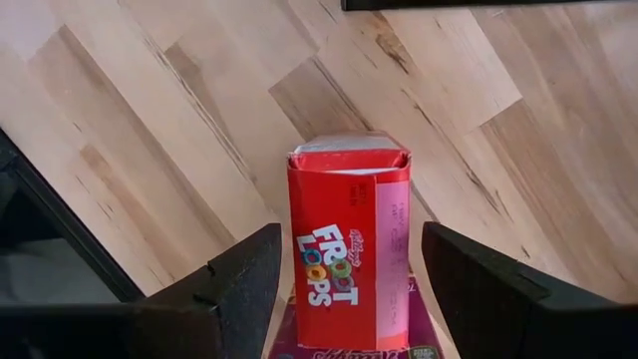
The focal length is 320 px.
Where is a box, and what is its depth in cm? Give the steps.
Position in the image: (349, 169)
Edges: (294, 241), (407, 241)
Size in the image = 407 - 294 = 113 px
Physical size: about 3.8 cm
Depth = focal length * physical size / size in the image = 320 * 3.8 / 113 = 10.8 cm
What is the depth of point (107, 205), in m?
0.250
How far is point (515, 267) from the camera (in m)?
0.073
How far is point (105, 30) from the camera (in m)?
0.221
